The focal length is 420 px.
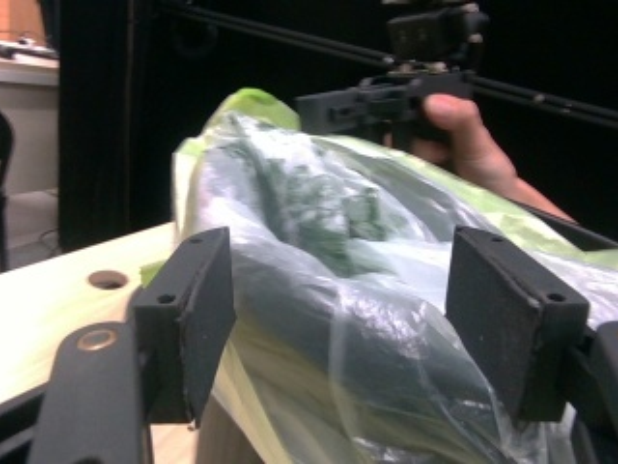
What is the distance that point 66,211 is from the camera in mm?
1476

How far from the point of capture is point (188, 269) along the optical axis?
0.271 ft

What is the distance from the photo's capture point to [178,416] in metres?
0.072

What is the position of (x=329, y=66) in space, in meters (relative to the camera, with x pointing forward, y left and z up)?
(1.296, -0.062, 0.511)

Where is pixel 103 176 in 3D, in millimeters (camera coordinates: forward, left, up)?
(1534, 762, 204)

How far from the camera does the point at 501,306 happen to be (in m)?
0.083

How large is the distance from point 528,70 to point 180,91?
113.6 cm

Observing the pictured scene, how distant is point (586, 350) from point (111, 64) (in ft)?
5.225

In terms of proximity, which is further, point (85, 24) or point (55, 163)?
point (55, 163)

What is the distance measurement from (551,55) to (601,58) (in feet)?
0.366

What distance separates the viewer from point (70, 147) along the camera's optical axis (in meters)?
1.387

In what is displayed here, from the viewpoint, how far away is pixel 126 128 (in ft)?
4.898

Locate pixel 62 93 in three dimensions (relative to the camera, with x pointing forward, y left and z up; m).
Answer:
(1.290, 0.771, 0.432)

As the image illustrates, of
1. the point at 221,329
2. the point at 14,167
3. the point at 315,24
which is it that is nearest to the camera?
the point at 221,329

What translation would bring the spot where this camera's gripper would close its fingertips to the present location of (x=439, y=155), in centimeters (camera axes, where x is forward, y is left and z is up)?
(19.8, -8.9, 6.4)

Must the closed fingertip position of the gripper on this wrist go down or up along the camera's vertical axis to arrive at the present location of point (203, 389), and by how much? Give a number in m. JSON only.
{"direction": "down", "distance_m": 0.023}

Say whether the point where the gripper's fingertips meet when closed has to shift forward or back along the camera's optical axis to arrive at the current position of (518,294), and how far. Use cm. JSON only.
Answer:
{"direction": "back", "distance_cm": 3.6}

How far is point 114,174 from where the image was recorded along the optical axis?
156.2 cm

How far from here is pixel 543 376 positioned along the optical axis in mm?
74

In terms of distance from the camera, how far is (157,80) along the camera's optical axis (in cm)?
153.4

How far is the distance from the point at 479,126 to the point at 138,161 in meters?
1.581

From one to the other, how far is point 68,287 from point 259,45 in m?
1.102

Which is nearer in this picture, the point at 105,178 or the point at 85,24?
the point at 85,24

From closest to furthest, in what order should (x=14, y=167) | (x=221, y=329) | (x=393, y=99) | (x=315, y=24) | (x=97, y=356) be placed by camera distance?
(x=97, y=356)
(x=221, y=329)
(x=393, y=99)
(x=315, y=24)
(x=14, y=167)

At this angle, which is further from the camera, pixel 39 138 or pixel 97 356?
pixel 39 138

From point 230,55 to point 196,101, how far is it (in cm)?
21.5

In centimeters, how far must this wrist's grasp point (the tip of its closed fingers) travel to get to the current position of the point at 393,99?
18.0
